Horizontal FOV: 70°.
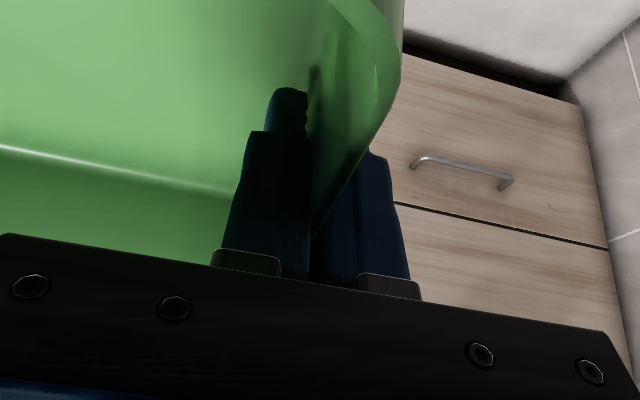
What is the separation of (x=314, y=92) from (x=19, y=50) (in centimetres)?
10.6

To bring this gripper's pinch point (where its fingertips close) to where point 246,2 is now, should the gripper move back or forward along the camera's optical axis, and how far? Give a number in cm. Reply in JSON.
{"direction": "back", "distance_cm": 2.0}

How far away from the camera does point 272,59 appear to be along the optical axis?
15.2 cm

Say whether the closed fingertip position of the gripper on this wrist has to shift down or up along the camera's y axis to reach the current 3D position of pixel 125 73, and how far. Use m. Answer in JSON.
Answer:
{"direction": "up", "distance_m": 0.024}

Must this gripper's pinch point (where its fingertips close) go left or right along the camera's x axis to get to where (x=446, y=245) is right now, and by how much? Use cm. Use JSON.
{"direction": "right", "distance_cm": 17.0}

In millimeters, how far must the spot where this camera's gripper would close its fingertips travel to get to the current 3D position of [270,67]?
26

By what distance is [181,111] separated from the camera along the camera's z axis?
7.26 inches

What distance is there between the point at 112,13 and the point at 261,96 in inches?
2.14

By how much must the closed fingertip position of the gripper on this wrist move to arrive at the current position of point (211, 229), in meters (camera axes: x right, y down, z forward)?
(-0.052, 0.037, 0.082)

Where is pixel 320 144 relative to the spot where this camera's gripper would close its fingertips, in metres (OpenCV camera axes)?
(0.003, 0.009, -0.044)

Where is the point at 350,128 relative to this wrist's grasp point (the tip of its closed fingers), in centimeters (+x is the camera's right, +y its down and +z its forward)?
(0.8, 1.1, -7.9)

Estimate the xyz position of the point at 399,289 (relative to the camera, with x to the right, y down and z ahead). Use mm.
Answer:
(15, 16, 84)

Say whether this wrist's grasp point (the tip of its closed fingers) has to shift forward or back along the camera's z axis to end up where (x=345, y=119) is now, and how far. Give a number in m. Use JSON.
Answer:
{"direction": "back", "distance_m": 0.072}

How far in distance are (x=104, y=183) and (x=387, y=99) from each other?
8.21 inches

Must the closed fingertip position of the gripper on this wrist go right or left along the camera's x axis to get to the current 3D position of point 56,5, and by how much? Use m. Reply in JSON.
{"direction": "left", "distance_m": 0.078}

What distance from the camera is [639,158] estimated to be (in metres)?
0.675

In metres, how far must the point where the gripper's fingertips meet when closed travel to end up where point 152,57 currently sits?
0.061

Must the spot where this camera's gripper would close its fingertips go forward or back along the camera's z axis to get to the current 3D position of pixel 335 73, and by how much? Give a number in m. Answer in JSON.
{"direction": "back", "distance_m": 0.045}

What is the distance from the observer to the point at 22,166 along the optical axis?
0.744ft

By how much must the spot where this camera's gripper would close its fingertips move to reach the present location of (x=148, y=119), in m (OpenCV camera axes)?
(-0.069, -0.011, 0.040)
